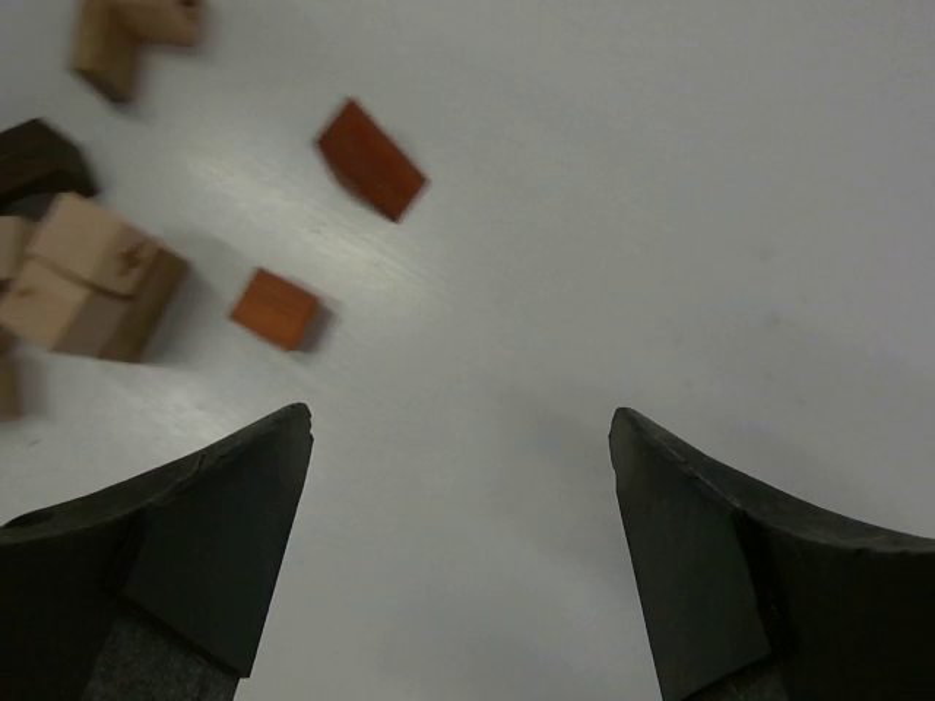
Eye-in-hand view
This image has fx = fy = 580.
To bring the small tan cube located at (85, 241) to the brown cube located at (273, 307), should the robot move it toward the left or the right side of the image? Right
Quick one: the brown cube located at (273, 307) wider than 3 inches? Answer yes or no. No
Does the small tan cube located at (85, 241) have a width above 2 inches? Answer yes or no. No
